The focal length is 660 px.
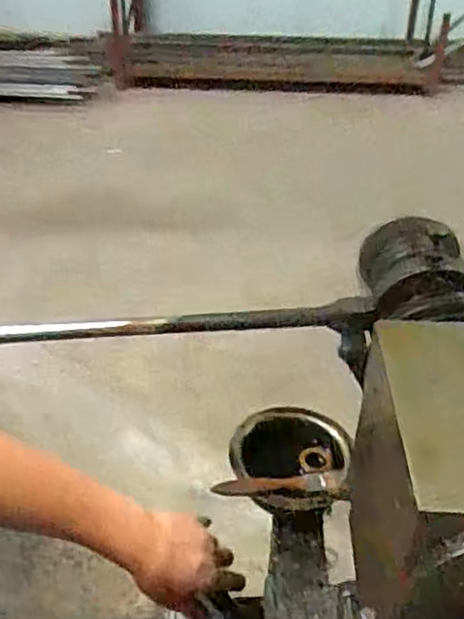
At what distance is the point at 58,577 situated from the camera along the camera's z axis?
4.731ft

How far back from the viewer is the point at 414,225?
0.676m

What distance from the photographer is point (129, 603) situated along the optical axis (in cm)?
138.7

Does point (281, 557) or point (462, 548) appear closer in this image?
point (462, 548)

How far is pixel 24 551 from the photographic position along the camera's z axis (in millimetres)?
1480

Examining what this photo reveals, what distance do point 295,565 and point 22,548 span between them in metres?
0.996

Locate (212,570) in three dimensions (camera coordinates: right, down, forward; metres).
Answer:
(-0.018, 0.238, 0.610)

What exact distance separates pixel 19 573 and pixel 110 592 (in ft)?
0.689

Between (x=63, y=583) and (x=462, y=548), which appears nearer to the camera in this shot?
(x=462, y=548)

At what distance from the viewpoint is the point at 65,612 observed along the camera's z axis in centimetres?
139.0

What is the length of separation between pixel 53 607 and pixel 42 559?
0.368 feet

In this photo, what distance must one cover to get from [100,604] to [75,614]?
5.5 cm

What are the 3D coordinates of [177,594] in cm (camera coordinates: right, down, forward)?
(-4.8, 24.9, 58.4)

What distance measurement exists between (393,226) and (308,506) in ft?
0.994

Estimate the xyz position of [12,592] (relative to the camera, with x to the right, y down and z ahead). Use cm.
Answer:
(-46.7, 60.0, 142.0)

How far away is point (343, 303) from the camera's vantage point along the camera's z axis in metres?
0.630

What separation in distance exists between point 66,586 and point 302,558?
3.031 ft

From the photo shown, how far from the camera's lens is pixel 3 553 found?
4.854ft

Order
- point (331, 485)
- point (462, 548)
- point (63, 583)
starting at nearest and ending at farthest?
1. point (462, 548)
2. point (331, 485)
3. point (63, 583)

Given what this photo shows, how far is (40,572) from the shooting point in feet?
4.768

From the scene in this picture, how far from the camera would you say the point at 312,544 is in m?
0.689

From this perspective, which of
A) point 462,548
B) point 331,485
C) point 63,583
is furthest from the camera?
point 63,583
